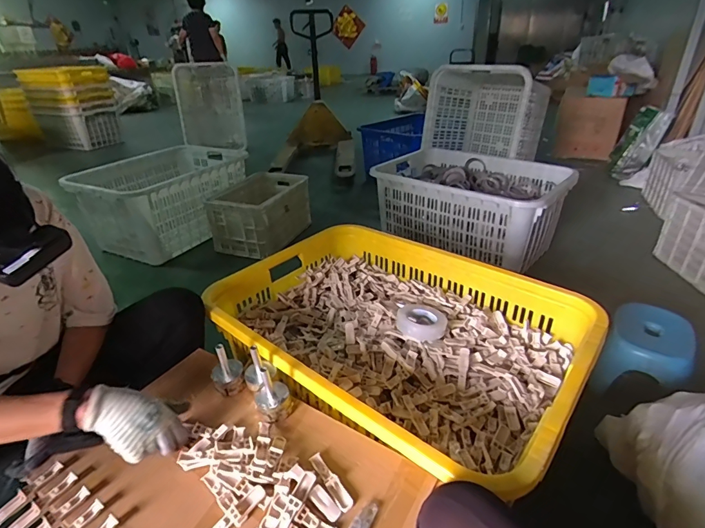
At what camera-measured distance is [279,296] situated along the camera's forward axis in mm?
1143

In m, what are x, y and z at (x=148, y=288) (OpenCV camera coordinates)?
(-0.886, 0.105, 1.733)

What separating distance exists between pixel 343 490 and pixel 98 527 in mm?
352

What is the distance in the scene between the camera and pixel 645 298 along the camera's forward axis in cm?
235.1

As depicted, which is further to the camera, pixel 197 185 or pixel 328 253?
pixel 197 185

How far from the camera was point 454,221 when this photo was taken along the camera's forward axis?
1989 millimetres

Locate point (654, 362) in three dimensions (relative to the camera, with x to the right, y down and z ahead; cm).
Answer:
(93.2, 30.3, 123.2)

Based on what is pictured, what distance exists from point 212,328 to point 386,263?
1.963 ft

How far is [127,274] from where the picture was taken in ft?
6.23

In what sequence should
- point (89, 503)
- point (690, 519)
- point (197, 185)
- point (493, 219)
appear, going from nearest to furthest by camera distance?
point (89, 503) < point (690, 519) < point (493, 219) < point (197, 185)

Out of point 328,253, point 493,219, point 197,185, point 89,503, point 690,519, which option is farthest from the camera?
point 197,185

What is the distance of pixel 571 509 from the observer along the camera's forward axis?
1.06 m

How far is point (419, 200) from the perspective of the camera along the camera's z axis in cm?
204.8

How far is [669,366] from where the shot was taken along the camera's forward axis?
1230 mm

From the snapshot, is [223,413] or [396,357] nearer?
[223,413]

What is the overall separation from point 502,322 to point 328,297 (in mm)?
494

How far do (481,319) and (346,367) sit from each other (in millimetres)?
418

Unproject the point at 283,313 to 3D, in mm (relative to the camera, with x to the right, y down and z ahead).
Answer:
(-192, 138, 1106)

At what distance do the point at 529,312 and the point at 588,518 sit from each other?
1.836 feet

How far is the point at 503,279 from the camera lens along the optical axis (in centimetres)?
109.3

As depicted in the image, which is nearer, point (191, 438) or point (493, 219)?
point (191, 438)

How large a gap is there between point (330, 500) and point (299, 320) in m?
0.57

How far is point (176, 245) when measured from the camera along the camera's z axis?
209.4 centimetres
